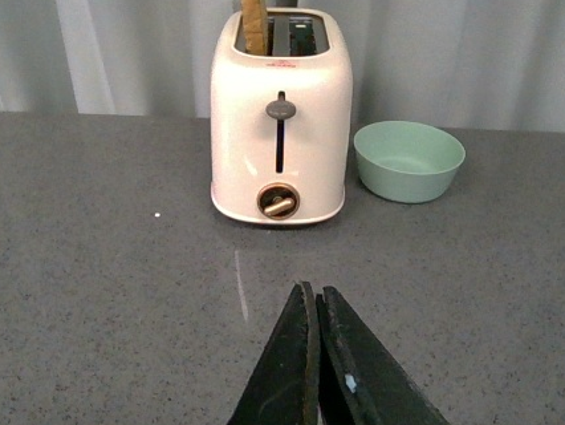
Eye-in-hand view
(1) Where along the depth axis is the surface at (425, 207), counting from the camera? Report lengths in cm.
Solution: Around 56.8 centimetres.
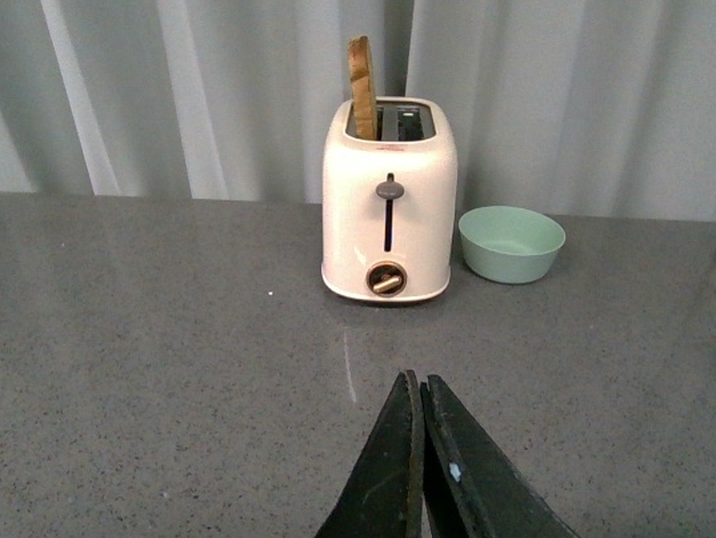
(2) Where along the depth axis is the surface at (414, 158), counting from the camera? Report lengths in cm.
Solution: Around 46.9 centimetres.
